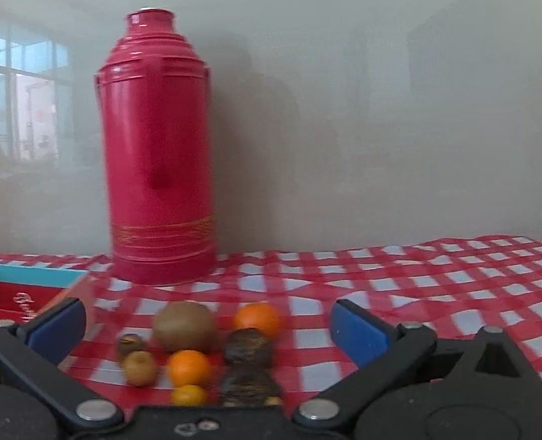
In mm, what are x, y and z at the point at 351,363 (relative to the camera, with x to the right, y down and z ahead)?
(69, 117, 291)

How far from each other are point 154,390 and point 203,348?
60mm

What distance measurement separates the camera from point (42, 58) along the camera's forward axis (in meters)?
0.532

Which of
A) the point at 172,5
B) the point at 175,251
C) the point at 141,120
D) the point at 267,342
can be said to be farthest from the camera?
the point at 172,5

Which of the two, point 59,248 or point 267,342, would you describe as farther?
point 59,248

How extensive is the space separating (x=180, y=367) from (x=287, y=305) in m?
0.171

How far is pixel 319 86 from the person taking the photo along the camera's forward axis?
566 mm

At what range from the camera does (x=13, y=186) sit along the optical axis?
57.4cm

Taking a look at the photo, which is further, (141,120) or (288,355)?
(141,120)

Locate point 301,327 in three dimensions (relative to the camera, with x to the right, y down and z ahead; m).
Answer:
(0.032, 0.103, 0.356)

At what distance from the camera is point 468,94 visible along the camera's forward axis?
57.4 cm

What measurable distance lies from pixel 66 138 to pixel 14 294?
0.324 m

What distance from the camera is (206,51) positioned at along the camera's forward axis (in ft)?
1.797

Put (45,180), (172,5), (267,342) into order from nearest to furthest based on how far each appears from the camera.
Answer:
(267,342) < (172,5) < (45,180)

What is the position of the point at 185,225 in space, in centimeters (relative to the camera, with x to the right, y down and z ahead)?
(-10.6, 0.7, 45.9)

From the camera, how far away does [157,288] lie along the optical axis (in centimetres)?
44.0

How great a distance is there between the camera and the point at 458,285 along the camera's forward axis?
430 mm

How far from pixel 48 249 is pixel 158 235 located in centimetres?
30.7

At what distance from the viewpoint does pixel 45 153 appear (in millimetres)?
566

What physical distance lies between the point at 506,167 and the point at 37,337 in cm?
73.5

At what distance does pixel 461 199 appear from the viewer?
60.8 centimetres

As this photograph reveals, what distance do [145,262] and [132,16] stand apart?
0.329 metres
